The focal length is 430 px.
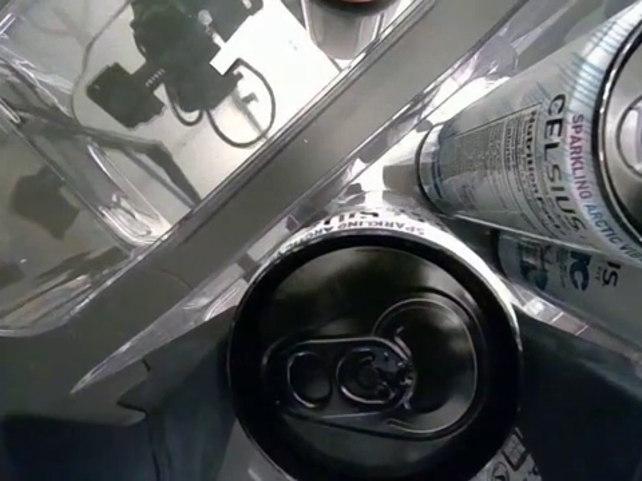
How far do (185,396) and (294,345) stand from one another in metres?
0.023

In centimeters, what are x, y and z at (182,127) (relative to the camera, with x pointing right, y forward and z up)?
(-7.5, 23.6, 6.1)

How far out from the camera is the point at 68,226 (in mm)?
244

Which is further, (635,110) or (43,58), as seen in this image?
(43,58)

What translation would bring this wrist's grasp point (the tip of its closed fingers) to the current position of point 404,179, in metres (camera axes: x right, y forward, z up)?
(0.033, 0.125, 0.052)

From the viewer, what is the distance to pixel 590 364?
7.1 centimetres

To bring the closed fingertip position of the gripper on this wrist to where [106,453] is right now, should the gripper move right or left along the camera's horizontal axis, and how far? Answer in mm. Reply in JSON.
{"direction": "left", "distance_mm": 37}

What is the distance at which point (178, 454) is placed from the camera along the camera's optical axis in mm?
66

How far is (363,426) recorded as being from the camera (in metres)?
0.083

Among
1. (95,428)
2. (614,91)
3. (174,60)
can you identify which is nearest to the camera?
(95,428)

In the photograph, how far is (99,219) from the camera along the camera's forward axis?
0.798ft

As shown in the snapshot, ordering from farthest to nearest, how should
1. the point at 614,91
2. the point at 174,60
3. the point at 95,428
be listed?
the point at 174,60, the point at 614,91, the point at 95,428

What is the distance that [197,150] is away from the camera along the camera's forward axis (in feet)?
0.779

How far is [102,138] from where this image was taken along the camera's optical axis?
238 mm

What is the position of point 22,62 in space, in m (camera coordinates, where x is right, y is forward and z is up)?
(-0.161, 0.235, 0.096)

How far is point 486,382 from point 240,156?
0.617 ft

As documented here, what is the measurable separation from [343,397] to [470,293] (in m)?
0.031

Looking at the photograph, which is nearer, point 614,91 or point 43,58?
point 614,91

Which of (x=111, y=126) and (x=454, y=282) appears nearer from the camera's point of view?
(x=454, y=282)

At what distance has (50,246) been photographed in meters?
0.246

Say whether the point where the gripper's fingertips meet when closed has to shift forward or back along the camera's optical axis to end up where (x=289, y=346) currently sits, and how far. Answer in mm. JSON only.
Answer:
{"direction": "back", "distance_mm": 25}

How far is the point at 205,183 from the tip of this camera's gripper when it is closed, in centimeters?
15.9

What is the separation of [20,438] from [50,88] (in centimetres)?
25.4

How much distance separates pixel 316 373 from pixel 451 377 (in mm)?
26

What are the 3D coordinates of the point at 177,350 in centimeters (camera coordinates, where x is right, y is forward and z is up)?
(-2.5, 7.7, -2.0)

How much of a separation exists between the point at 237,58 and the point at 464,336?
203 mm

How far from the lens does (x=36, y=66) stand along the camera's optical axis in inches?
9.25
